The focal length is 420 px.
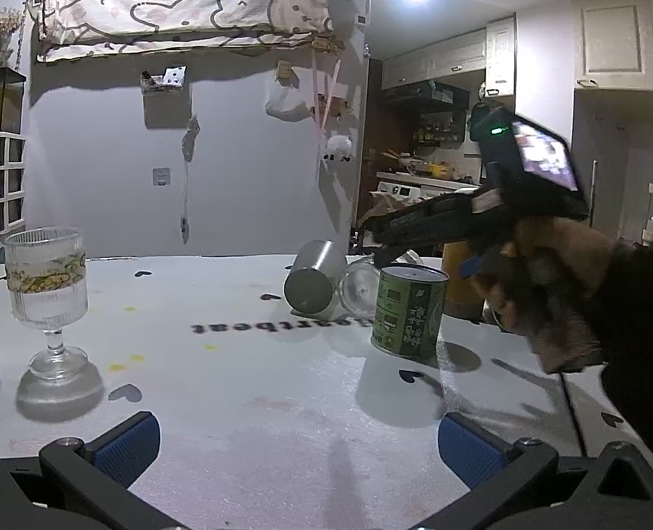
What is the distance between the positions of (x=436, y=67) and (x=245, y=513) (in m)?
3.04

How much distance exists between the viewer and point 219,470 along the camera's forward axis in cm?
22.3

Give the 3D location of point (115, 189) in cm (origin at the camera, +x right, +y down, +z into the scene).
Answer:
(-63.3, -24.6, 115.9)

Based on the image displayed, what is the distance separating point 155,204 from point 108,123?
30.0 centimetres

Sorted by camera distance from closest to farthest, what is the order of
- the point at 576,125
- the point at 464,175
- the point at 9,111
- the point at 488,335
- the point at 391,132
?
the point at 488,335
the point at 9,111
the point at 576,125
the point at 464,175
the point at 391,132

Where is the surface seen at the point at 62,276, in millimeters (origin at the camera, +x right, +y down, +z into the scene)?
(-200, 3, 277)

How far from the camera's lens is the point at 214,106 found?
1204 mm

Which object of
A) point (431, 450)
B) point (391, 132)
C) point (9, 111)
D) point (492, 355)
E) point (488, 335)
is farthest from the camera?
point (391, 132)

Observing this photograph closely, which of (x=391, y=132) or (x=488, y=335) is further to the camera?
(x=391, y=132)

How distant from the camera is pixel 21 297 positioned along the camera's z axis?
0.26 metres

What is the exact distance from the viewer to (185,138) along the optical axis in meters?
1.20

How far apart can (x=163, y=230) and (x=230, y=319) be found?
35.25 inches

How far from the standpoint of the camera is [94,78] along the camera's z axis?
3.437ft

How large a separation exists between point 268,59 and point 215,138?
0.30 meters

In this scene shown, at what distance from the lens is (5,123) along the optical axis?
2.830 ft

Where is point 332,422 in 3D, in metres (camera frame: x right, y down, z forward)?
(0.005, 0.112, 0.286)

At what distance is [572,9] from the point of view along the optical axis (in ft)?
4.78

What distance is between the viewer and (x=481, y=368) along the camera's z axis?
0.39m

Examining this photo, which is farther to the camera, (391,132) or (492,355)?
(391,132)

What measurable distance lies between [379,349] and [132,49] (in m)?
1.14

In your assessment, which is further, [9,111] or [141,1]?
[141,1]

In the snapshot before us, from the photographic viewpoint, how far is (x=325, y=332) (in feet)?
1.47

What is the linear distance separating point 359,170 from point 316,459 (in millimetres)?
1270
